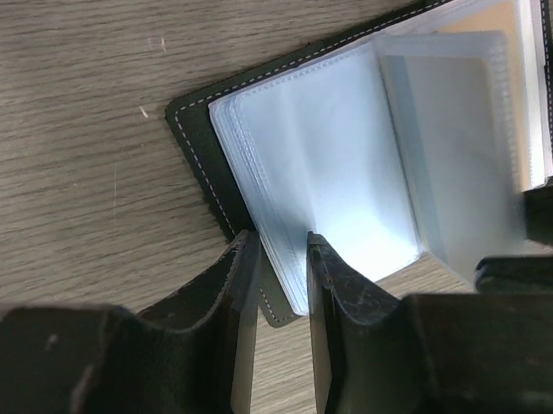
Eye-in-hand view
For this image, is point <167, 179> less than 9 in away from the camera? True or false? true
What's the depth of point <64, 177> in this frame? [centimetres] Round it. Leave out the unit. 13
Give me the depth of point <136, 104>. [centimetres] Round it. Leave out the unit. 13
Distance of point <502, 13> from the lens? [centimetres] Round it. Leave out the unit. 14
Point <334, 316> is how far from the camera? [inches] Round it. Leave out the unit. 3
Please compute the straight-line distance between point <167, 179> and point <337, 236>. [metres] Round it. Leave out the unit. 0.07
